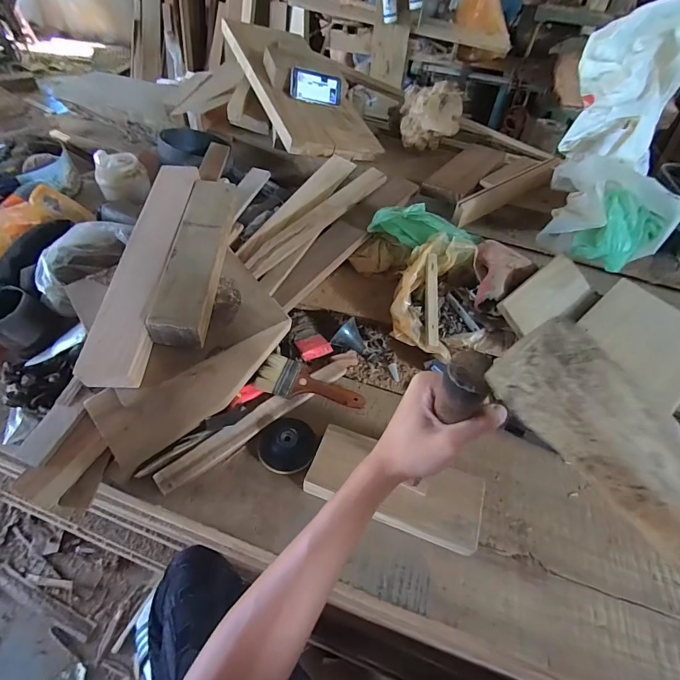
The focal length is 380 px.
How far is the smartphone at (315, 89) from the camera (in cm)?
102.9
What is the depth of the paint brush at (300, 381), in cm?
64.1
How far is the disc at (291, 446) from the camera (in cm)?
56.8
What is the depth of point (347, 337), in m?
0.689
